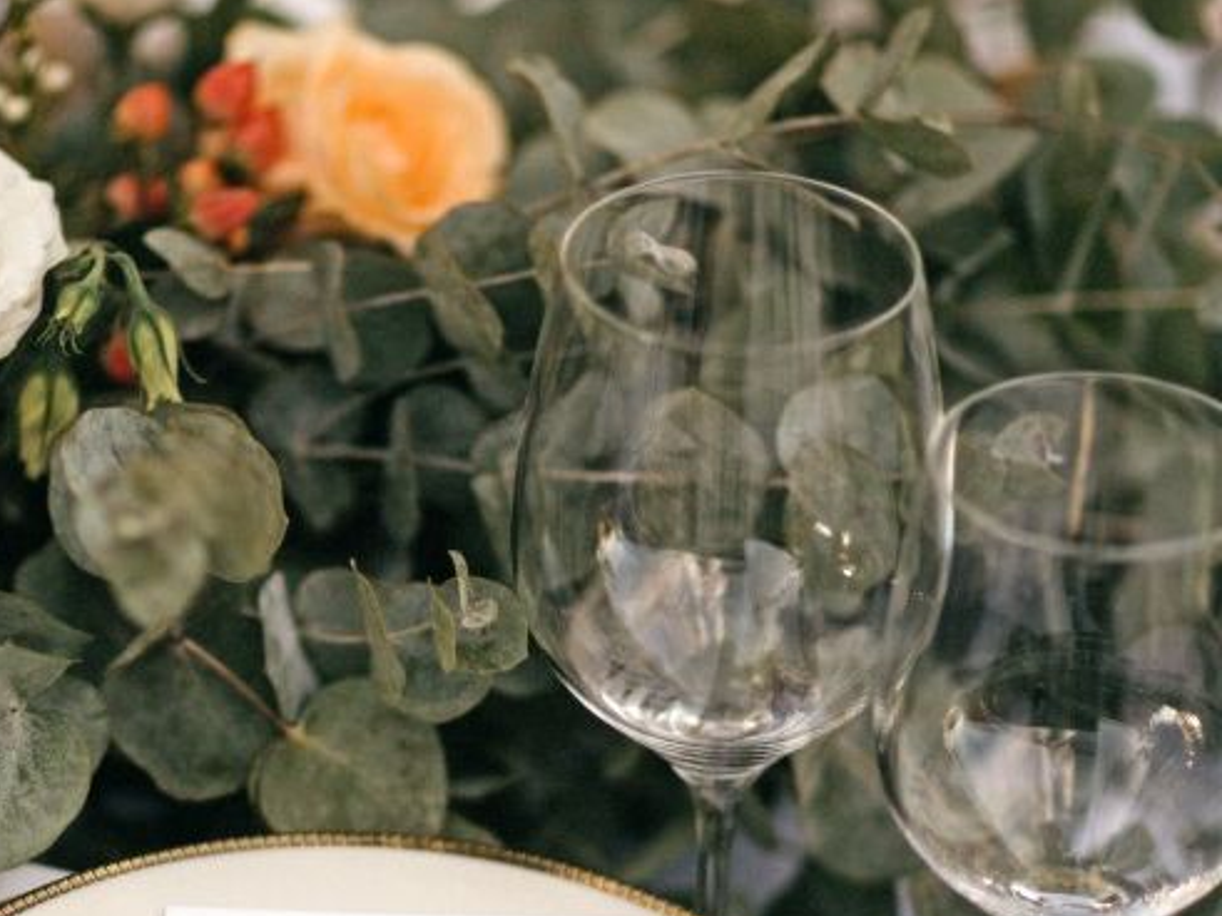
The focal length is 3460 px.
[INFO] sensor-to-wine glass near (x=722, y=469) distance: 71.9 cm
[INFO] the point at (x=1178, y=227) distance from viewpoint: 92.7 cm
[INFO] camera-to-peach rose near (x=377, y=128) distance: 88.7 cm
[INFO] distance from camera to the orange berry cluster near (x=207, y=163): 86.6 cm
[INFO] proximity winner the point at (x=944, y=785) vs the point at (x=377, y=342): the point at (x=944, y=785)
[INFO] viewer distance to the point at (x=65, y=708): 76.1 cm
